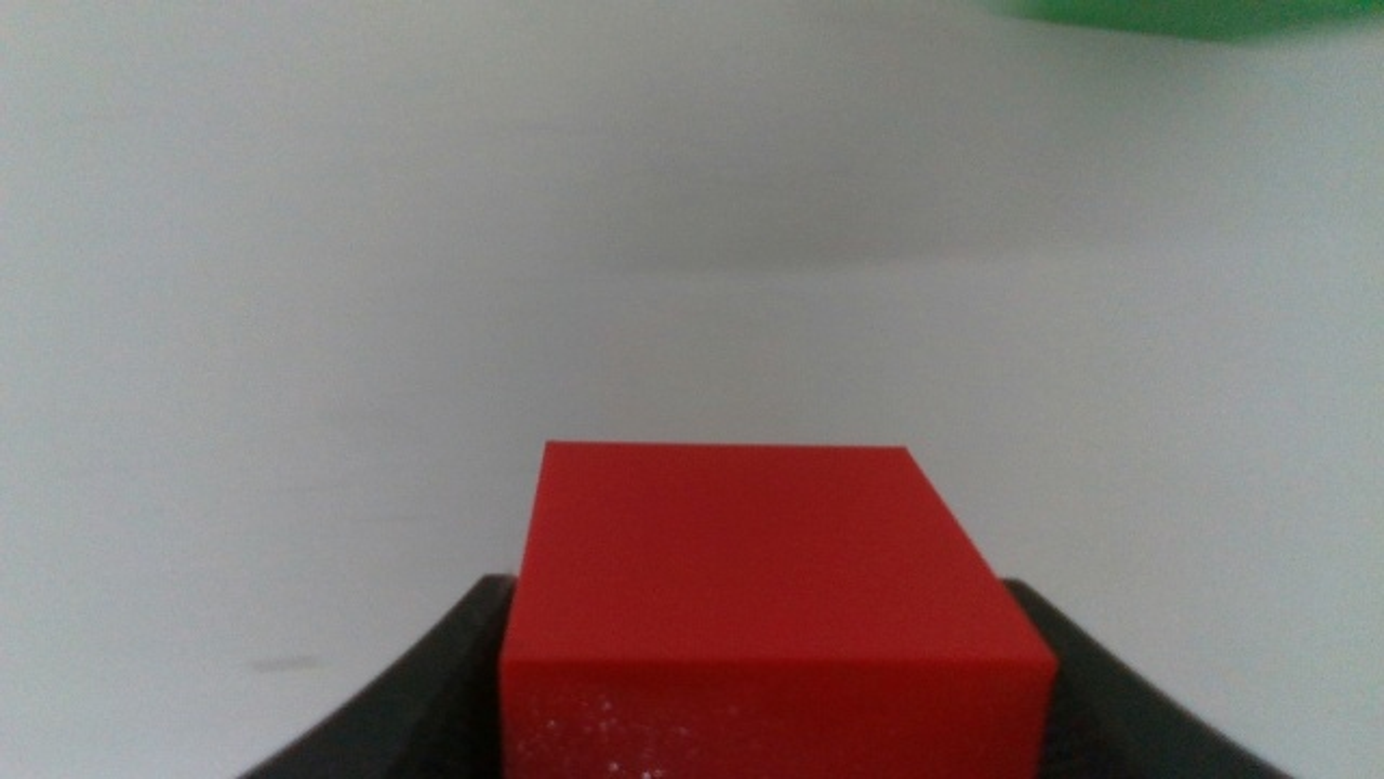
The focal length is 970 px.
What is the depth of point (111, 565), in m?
0.201
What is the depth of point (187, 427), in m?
0.196
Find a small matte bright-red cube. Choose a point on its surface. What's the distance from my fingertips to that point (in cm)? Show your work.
Where the fingertips would meet: at (738, 658), depth ≈ 11.9 cm
Small matte bright-red cube: at (770, 630), depth ≈ 9.2 cm
Forward = object depth − fingertip depth = 9.2 − 11.9 = -2.7 cm
Right of the fingertips ≈ 0.1 cm
Down from the fingertips ≈ -1.0 cm
Distance = √(forward² + right² + down²) = √((-2.7)² + 0.1² + (-1.0)²) = 2.9 cm
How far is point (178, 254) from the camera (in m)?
0.190
